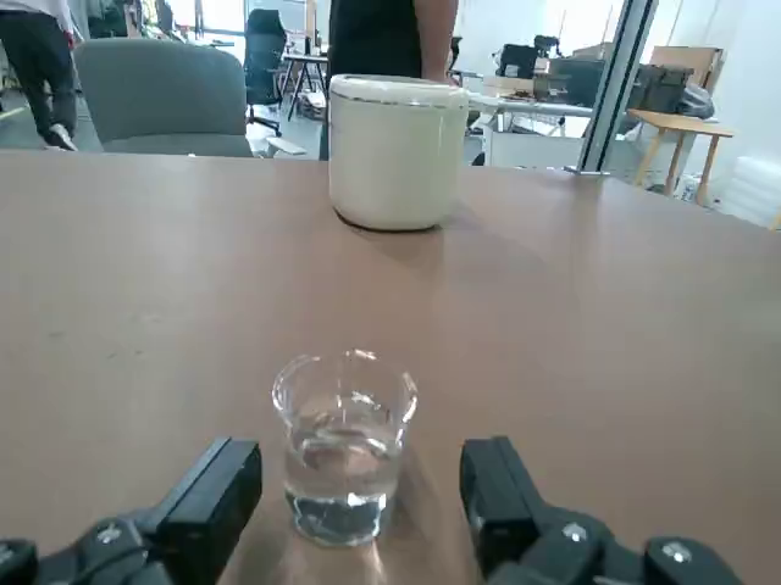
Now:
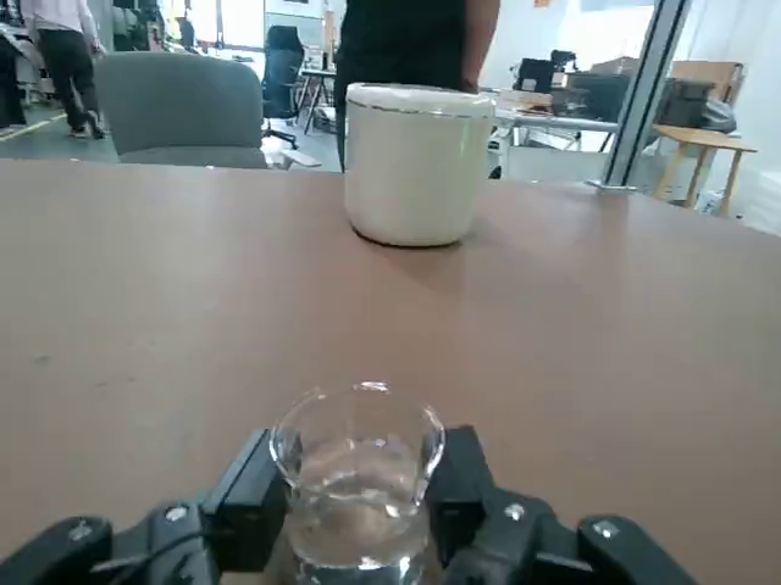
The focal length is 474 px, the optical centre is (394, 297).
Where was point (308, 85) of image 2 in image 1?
[290, 71]
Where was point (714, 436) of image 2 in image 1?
[660, 395]
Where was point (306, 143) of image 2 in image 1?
[290, 129]
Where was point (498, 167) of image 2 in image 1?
[482, 153]
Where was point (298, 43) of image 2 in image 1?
[280, 27]
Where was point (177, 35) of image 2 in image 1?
[155, 19]
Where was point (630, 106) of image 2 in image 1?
[604, 93]
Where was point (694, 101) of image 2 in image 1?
[674, 87]
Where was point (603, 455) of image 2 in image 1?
[561, 412]
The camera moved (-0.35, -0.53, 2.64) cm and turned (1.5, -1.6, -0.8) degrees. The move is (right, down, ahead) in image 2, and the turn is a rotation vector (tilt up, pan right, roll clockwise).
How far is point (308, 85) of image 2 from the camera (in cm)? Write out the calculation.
Same point in image 1: (290, 71)
Lens distortion: small
Without the rotation = (290, 71) rotated by (-1.5, 1.6, 0.8) degrees = (308, 86)
Parallax in y = 86 − 85 = 1 px, too small to triangulate
Depth ≈ 583.4 cm
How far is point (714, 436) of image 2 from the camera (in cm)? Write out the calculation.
Same point in image 1: (660, 395)
Lens distortion: small
Without the rotation = (660, 395) rotated by (-1.5, 1.6, 0.8) degrees = (678, 414)
Parallax in x = 678 − 714 = -36 px
Pixels from centre = 678 − 394 = 284 px
Depth = (focal length × move right − pixels from centre × move ahead) ÷ parallax = (474 × (-0.35) − 284 × 2.64) ÷ (-36) = (-165.9 − 749.76) ÷ (-36) = -915.66 ÷ (-36) = 25.4 cm
